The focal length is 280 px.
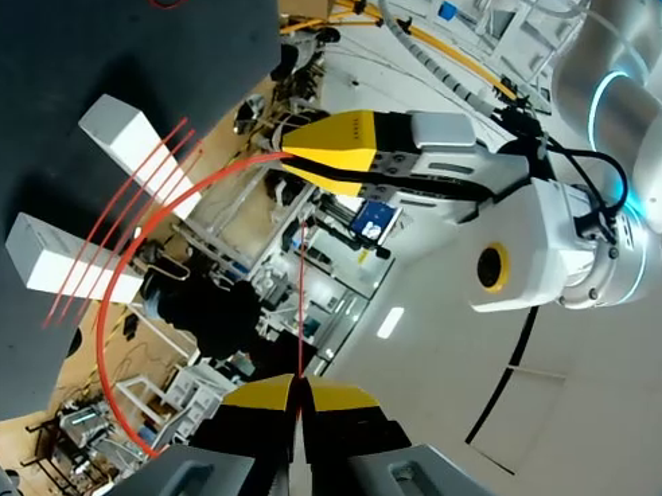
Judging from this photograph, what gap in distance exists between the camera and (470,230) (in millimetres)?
170

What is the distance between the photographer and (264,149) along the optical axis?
2299mm

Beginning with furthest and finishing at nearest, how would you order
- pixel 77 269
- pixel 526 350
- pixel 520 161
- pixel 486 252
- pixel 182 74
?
1. pixel 526 350
2. pixel 182 74
3. pixel 77 269
4. pixel 486 252
5. pixel 520 161

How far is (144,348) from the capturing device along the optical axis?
2.50 m

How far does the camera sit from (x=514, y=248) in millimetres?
127

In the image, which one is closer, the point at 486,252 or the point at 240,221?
the point at 486,252

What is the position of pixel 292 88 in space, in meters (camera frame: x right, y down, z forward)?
(-0.320, -1.485, 2.314)

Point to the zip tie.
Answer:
[105, 307]

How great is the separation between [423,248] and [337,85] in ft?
11.47

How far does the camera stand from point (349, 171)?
0.508 ft

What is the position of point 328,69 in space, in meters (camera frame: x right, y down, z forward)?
(0.026, -1.874, 2.554)

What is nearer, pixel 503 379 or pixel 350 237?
pixel 503 379

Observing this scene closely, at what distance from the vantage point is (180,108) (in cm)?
45.1

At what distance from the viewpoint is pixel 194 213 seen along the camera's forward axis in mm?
2154

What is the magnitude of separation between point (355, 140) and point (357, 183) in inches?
1.27

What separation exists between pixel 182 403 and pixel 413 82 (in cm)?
541.6

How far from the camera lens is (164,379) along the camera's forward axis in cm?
363.4

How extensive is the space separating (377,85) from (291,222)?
5.498ft
